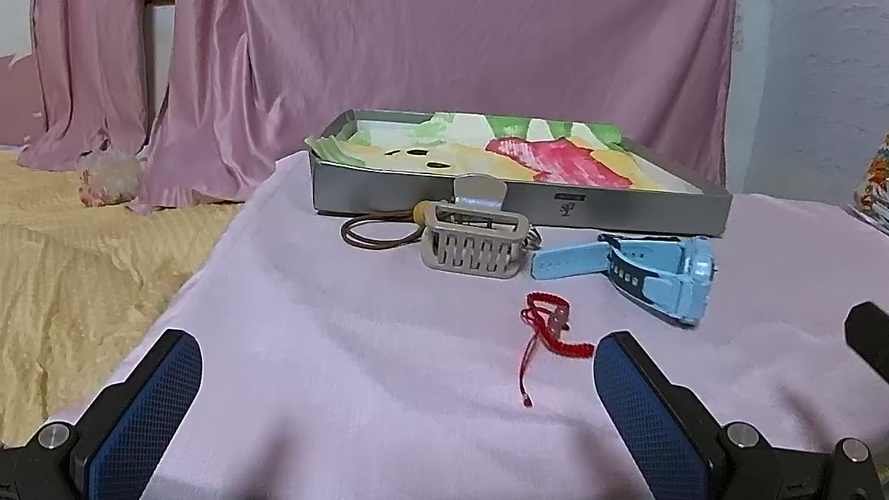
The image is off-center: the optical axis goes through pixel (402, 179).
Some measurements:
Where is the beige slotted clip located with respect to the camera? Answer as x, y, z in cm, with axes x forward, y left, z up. (25.8, -4.1, -2.7)
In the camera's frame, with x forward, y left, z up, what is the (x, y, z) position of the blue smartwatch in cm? (22.3, -13.5, -3.9)
